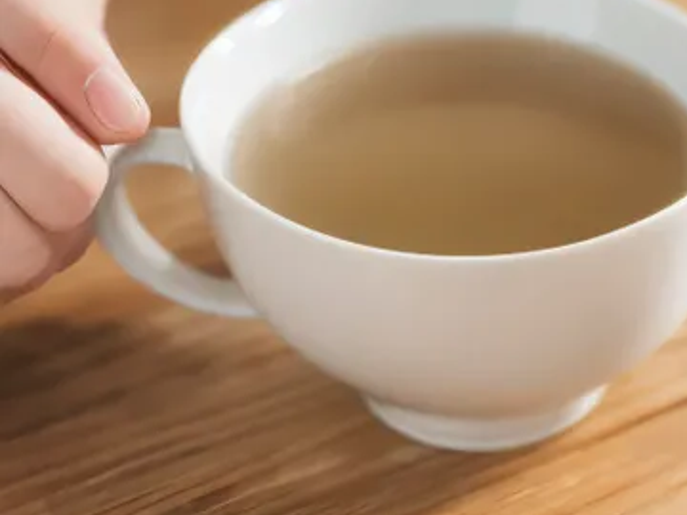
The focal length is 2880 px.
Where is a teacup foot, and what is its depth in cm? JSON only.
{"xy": [483, 428], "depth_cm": 48.8}
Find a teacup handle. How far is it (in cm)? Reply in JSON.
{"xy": [145, 245], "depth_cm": 50.3}
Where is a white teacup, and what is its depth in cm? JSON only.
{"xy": [430, 304], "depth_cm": 45.4}
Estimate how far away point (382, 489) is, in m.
0.483
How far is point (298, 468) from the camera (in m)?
0.488
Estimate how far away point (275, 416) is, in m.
0.500
